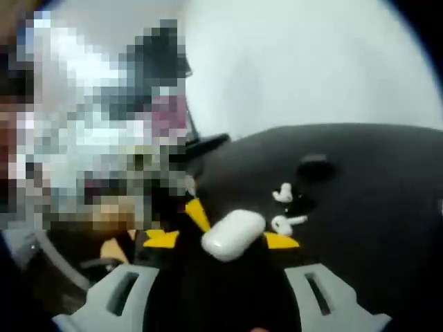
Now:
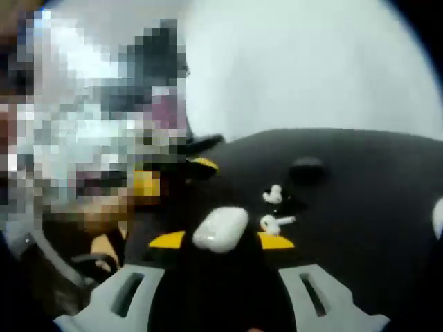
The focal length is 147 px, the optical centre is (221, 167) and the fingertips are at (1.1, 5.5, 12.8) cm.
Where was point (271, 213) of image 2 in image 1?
[282, 212]
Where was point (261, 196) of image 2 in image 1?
[272, 196]
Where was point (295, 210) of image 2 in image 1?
[307, 209]
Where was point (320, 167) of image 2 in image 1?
[329, 163]
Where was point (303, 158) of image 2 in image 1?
[311, 155]
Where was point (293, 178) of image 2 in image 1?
[303, 176]
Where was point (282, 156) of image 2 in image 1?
[290, 154]
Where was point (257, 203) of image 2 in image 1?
[267, 203]
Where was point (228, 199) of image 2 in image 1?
[238, 200]
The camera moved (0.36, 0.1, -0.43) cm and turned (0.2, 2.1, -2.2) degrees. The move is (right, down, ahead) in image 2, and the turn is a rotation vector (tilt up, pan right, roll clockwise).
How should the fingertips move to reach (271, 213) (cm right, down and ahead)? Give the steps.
Match in image 1: (282, 212)
Lens distortion: small
Corrected for the turn = (282, 212) rotated by (-0.2, -2.1, 2.2) degrees = (274, 214)
Parallax in x = 274 - 271 = 3 px, too small to triangulate
Depth ≈ 15.1 cm
Right of the camera ≈ 5.5 cm
Down from the camera ≈ 5.1 cm
Offset = (right, down, depth) - fingertips = (5.5, 5.1, 15.1) - (1.1, 5.5, 12.8) = (4.4, -0.4, 2.3) cm
Between the fingers? no
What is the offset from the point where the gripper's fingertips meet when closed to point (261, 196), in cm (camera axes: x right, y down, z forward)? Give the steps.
Match in image 1: (272, 196)
Lens distortion: small
Corrected for the turn = (272, 196) rotated by (-0.2, -2.1, 2.2) degrees = (265, 198)
Parallax in x = 265 - 261 = 4 px, too small to triangulate
Depth ≈ 19.0 cm
Right of the camera ≈ 5.4 cm
Down from the camera ≈ 4.0 cm
Offset = (right, down, depth) - fingertips = (5.4, 4.0, 19.0) - (1.1, 5.5, 12.8) = (4.3, -1.5, 6.2) cm
Between the fingers? no
